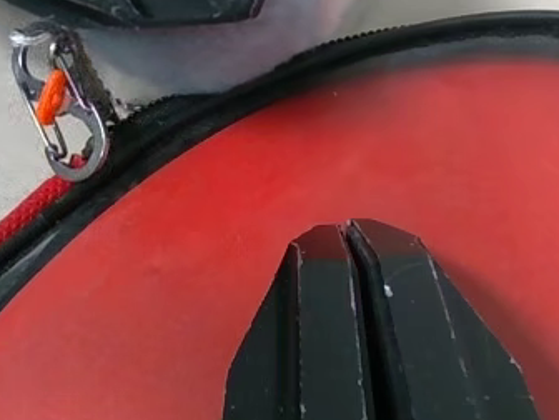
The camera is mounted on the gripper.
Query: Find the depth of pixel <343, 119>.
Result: 0.118 m
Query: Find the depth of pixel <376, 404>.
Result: 0.068 m
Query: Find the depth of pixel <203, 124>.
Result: 0.119 m
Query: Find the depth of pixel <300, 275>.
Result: 0.078 m
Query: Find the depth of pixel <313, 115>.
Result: 0.119 m
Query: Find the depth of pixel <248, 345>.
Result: 0.073 m
